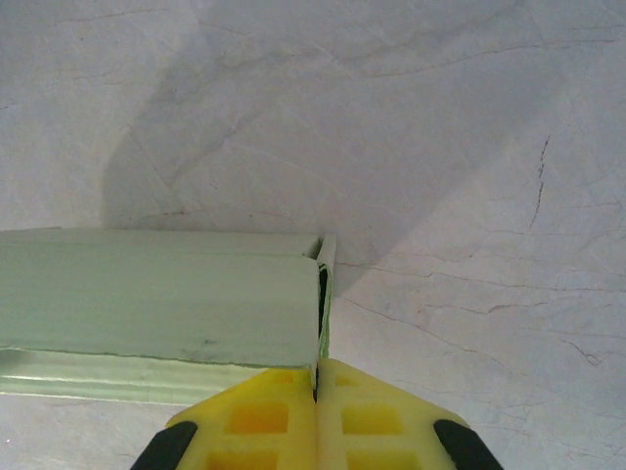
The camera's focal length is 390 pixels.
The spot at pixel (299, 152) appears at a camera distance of 20.2 cm.
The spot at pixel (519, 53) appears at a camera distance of 18.5 cm.
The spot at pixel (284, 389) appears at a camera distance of 7.5 cm.
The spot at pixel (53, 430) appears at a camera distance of 23.3 cm.
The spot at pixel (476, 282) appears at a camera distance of 19.5 cm.
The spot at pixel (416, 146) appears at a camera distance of 19.4 cm.
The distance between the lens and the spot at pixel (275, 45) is 20.0 cm.
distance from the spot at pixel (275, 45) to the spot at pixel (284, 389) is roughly 18.0 cm
